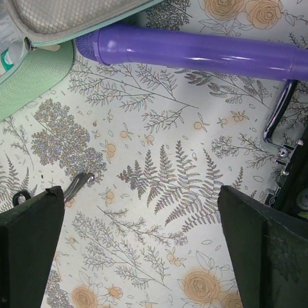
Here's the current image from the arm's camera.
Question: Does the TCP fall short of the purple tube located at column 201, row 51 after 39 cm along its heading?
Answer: no

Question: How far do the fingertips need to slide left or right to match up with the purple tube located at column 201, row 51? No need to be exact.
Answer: right 5 cm

